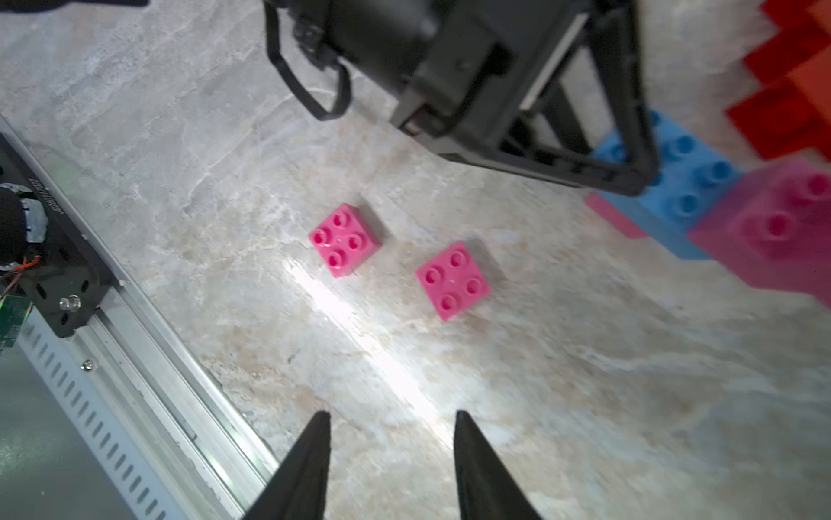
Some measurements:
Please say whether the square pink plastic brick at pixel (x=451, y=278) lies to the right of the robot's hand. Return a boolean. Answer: true
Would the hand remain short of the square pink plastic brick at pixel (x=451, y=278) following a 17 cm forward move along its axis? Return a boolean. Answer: false
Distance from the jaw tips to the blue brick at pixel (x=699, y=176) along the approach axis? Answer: About 5.9 cm, forward only.
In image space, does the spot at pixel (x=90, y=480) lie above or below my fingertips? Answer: In the photo, the spot at pixel (x=90, y=480) is below the fingertips.
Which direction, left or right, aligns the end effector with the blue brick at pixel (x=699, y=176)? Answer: Right, as far as I can tell.
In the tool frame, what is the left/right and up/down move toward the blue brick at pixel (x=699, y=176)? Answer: It's 12.2 cm right and 6.3 cm up in the gripper's frame.
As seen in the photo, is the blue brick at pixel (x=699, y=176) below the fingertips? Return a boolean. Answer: False.
